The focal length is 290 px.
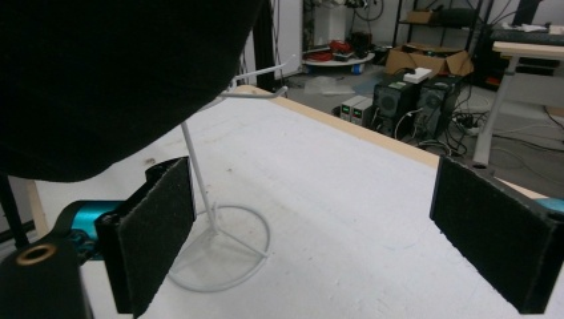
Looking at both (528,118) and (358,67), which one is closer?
(528,118)

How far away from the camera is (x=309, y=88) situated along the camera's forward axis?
2707 millimetres

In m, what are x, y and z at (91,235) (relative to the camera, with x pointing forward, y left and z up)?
(0.068, 0.045, -0.018)

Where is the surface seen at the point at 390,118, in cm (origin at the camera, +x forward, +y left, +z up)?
(173.0, -65.1, 24.1)

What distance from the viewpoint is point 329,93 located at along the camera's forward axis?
2.562 m

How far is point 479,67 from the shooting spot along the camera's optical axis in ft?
8.703

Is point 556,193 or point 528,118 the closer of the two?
point 556,193

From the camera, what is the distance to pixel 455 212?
0.088 m

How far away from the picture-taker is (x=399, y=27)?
3.147m

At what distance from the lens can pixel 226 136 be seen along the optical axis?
1.964 ft

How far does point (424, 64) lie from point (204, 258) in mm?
2652

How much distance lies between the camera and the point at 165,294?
12.03 inches

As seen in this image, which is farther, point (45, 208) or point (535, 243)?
point (45, 208)

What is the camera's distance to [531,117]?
201.8 centimetres

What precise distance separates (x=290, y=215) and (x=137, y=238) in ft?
1.108

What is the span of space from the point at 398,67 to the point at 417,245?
2.661 meters

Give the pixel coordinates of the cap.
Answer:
(100, 73)

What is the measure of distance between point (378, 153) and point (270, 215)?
24.1 cm
